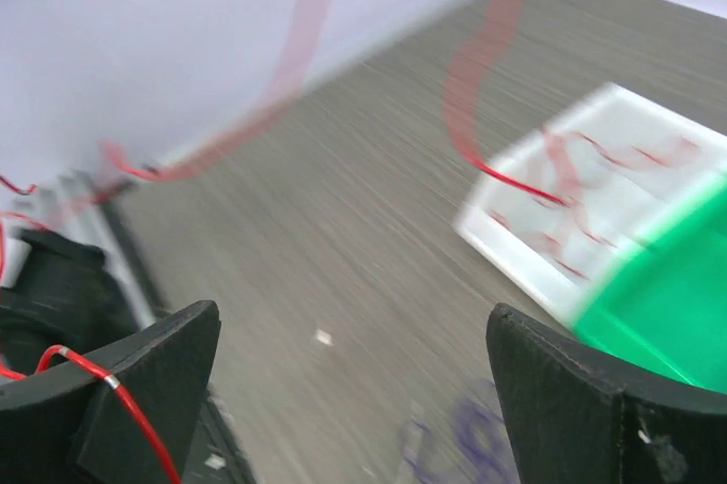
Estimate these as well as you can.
- Out of reach or not: with a 500 millimetres straight-line reach from the fingertips, is the green bin located at (724, 272) out of reach? Answer yes or no.
- no
- Against the green bin located at (724, 272), is the white bin located at (521, 266) positioned right or left in this shot?
- left
